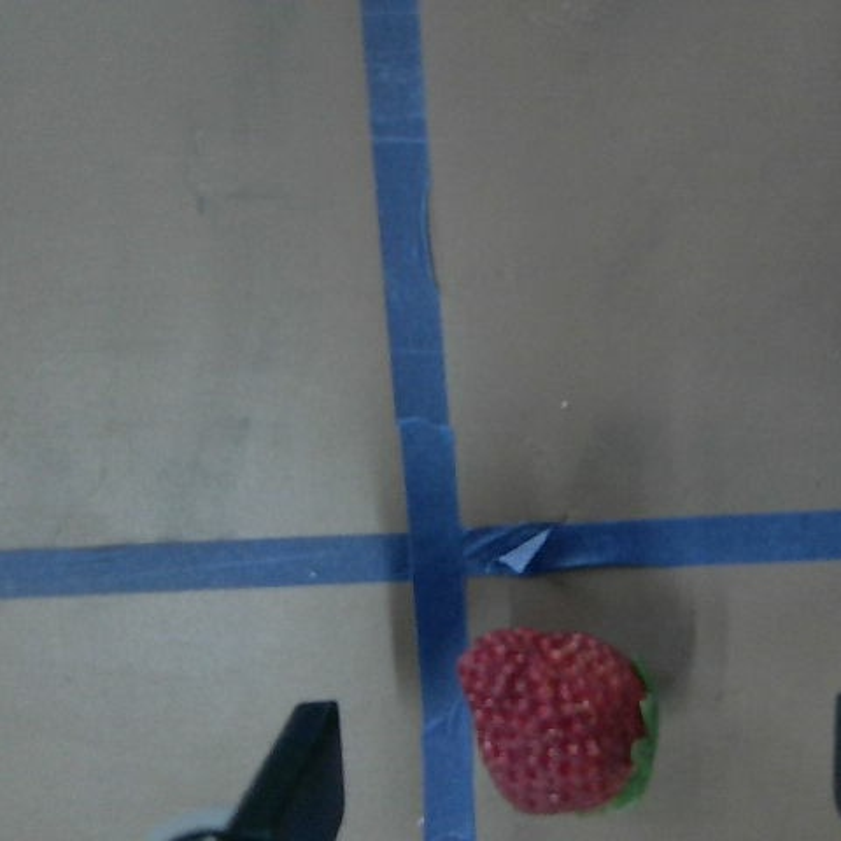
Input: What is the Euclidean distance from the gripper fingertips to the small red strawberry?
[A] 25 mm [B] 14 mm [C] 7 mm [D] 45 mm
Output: A
